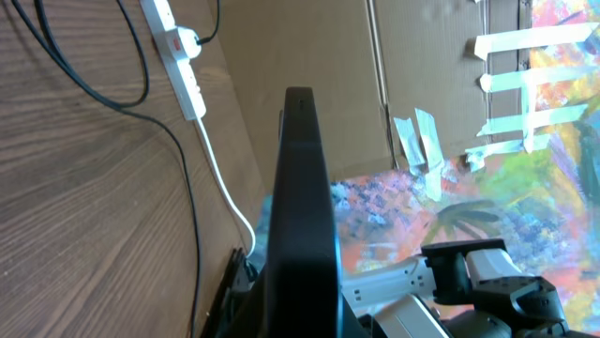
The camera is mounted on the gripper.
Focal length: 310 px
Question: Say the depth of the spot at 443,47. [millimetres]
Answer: 883

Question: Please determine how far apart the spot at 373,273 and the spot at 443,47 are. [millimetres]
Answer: 716

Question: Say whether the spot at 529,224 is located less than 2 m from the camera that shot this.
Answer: Yes

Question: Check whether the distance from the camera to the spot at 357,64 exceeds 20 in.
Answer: Yes

